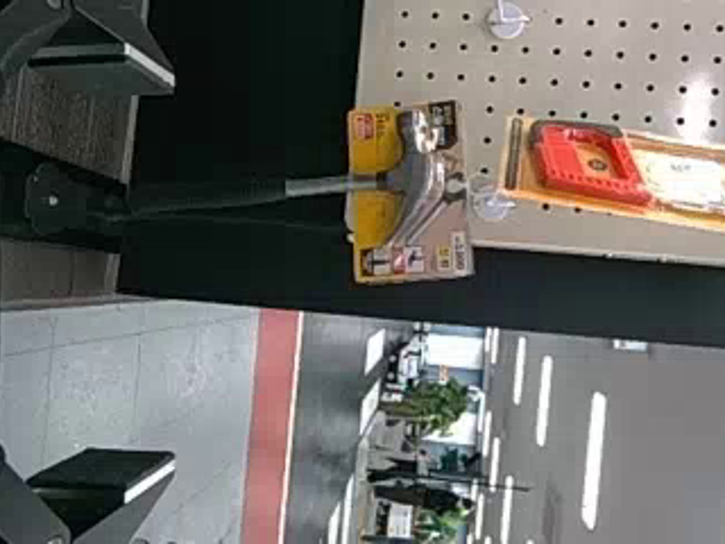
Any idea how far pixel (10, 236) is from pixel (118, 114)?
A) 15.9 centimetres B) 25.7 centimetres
A)
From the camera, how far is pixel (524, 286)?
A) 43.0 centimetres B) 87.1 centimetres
A)
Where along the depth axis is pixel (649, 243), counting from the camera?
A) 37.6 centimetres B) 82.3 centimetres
A)
